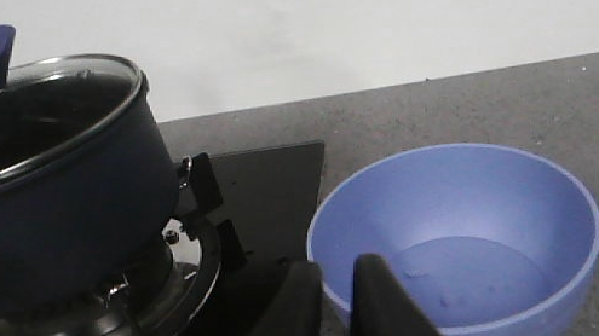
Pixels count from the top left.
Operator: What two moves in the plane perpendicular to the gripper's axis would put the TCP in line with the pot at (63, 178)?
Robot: left by 138 millimeters / down by 53 millimeters
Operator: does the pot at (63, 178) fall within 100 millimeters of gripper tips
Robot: nope
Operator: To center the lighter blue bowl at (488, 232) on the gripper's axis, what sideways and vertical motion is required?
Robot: right by 99 millimeters / down by 118 millimeters
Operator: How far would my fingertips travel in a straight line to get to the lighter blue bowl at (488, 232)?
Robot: 281 millimeters
